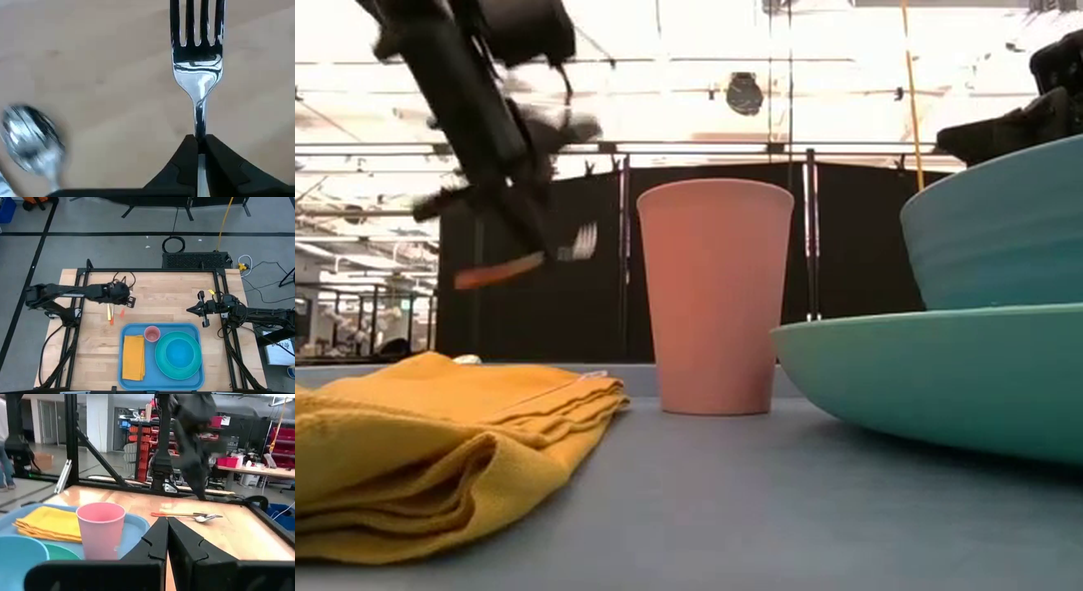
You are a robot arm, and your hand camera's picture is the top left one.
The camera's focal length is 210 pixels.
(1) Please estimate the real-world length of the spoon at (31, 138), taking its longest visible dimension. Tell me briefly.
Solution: 68 millimeters.
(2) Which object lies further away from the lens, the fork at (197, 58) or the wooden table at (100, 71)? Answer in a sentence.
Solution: I'd go with the wooden table.
